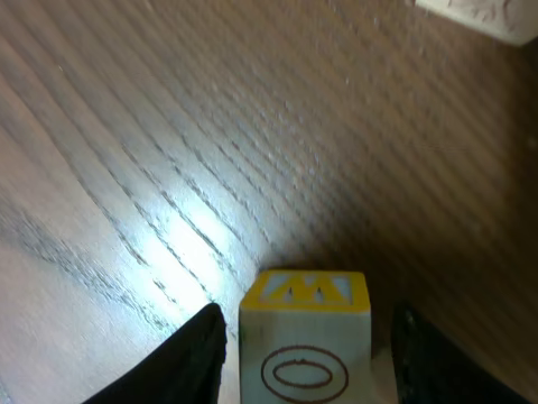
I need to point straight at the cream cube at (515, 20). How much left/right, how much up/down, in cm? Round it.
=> Right by 6 cm and up by 7 cm.
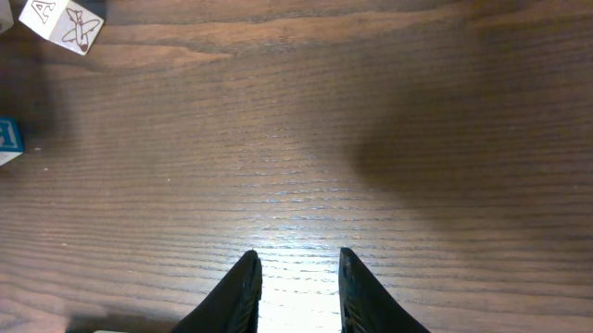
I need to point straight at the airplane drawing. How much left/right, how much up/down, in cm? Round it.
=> Left by 15 cm and up by 7 cm.
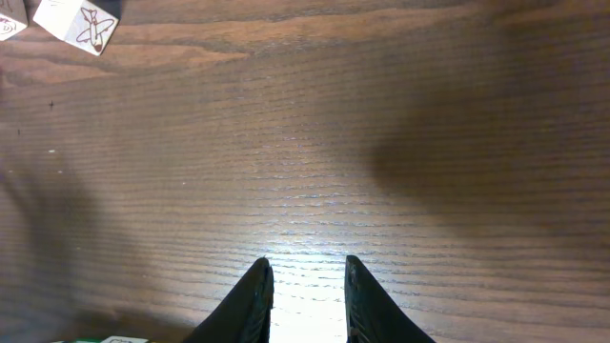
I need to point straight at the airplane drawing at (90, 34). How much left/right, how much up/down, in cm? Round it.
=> Left by 14 cm and up by 7 cm.
